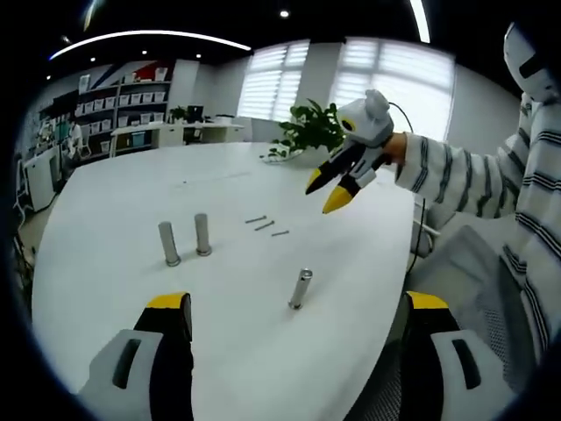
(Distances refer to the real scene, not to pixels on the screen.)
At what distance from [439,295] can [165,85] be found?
5751mm

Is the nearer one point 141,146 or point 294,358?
point 294,358

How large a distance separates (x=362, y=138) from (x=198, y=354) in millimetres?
348

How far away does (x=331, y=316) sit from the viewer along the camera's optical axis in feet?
0.711

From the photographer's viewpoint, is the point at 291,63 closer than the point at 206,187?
No

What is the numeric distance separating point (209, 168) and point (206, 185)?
16.1cm

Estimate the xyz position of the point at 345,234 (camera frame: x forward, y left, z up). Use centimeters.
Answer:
(41.2, -12.1, -4.5)

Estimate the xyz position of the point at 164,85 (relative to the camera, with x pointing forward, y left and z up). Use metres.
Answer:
(3.038, 3.338, 3.351)

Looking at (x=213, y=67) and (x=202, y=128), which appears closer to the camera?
(x=202, y=128)

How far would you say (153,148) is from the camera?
2.548 metres

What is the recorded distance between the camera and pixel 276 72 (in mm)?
2922

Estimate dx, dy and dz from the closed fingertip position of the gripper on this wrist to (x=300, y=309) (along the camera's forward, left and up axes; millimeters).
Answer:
(104, -6, -64)

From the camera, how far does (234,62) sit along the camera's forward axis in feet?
11.836

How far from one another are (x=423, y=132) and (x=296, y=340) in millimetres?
2592

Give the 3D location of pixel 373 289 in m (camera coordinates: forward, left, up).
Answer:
(0.271, -0.134, -0.125)

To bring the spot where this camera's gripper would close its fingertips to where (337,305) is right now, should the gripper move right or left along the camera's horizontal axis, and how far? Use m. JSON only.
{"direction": "right", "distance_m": 0.060}

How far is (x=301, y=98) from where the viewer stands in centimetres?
266.9

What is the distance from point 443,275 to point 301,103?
315.9 cm

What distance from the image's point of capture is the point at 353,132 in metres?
0.253

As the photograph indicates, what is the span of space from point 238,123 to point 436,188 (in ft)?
14.078

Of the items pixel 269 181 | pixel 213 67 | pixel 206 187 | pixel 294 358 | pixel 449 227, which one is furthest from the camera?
pixel 213 67

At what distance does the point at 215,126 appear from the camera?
3.032 m

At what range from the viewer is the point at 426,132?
68.67 inches

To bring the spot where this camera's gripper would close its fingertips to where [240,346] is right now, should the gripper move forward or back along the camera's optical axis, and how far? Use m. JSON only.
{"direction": "forward", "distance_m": 0.041}

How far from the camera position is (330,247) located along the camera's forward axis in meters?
0.356

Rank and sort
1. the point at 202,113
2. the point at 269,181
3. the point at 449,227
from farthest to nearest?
the point at 202,113
the point at 449,227
the point at 269,181

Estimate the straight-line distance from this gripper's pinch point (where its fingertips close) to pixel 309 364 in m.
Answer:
0.110
